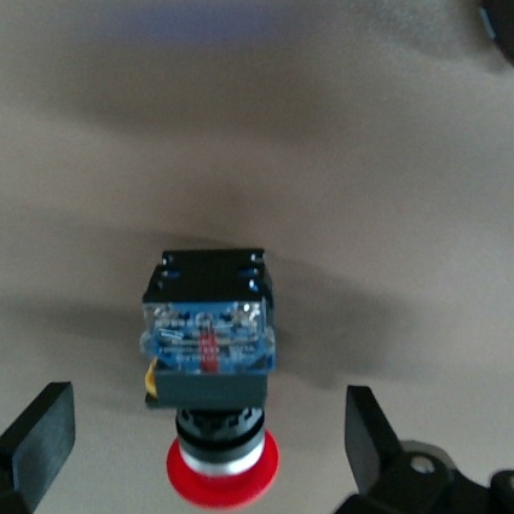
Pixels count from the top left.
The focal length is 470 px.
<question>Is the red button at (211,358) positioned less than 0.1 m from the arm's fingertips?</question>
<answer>yes</answer>
